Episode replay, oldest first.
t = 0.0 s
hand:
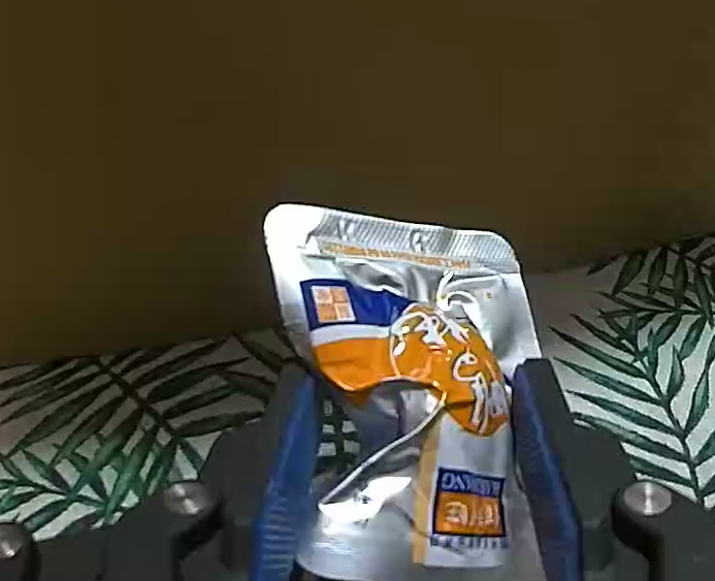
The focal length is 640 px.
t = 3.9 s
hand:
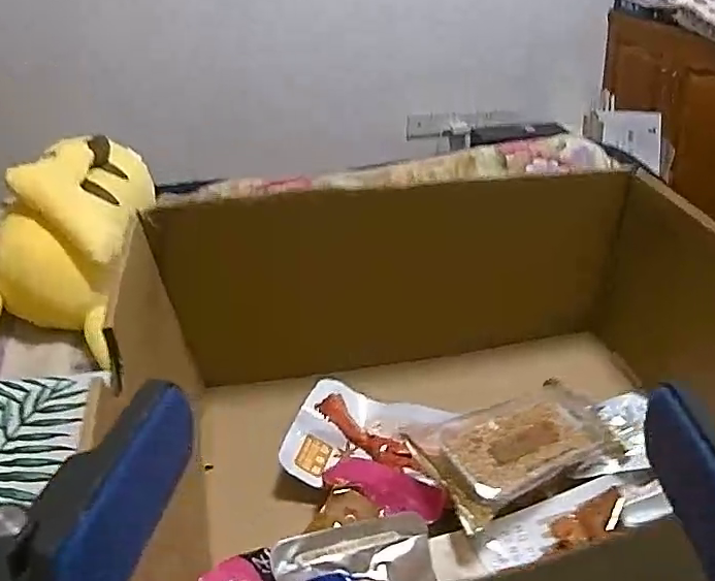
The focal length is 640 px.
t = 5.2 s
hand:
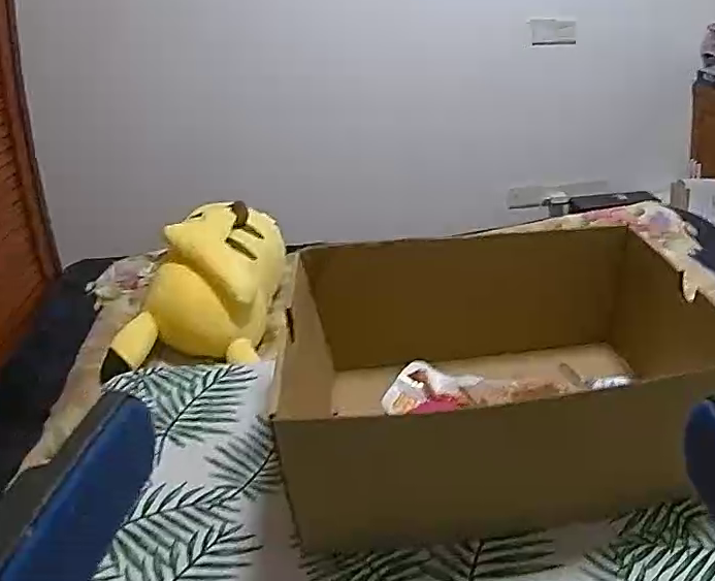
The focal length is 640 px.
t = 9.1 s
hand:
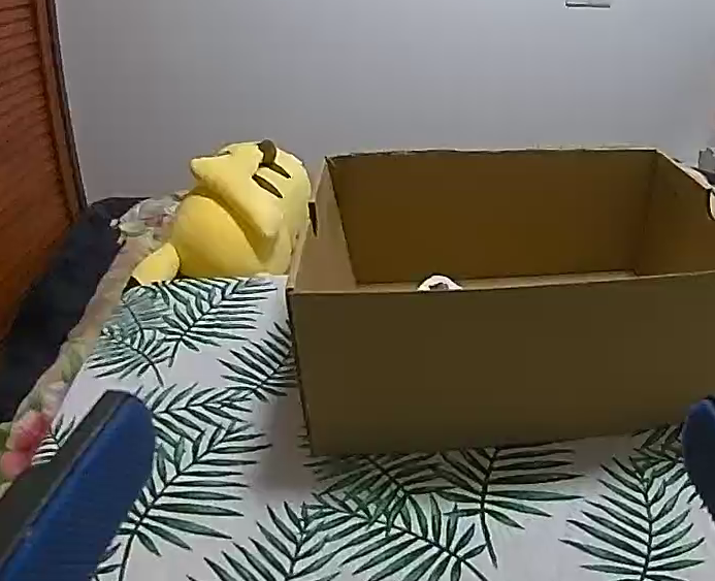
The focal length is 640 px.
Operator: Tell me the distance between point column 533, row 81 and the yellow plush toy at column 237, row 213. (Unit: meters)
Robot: 1.460
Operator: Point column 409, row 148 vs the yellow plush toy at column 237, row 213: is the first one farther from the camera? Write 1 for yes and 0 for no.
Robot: 1
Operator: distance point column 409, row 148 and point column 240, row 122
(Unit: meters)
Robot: 0.611
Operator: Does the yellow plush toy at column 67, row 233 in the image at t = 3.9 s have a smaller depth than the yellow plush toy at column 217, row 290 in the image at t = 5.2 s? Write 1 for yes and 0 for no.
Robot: 1
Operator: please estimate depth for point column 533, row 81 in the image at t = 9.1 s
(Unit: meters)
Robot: 2.101
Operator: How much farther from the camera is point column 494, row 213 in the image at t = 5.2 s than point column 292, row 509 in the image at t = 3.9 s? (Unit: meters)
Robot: 2.009
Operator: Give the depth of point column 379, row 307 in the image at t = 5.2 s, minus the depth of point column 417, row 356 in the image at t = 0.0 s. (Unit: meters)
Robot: 0.450
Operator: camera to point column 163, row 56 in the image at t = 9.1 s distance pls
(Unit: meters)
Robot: 2.045
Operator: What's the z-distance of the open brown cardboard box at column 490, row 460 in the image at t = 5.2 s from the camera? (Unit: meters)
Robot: 0.358
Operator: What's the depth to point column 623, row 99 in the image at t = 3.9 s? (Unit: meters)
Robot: 2.050
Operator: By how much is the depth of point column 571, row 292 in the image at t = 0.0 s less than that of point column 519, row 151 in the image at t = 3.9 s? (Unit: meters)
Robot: 1.156
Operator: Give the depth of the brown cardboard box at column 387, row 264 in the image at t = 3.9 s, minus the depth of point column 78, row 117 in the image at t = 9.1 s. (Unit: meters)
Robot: -1.772
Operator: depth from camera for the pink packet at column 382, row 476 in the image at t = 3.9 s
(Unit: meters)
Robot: 0.296
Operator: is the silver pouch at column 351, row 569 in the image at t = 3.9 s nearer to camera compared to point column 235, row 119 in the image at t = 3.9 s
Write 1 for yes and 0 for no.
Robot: 1
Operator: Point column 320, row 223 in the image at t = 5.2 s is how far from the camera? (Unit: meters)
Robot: 2.299
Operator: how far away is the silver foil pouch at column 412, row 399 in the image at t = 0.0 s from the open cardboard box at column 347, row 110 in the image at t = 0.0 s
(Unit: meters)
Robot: 0.076
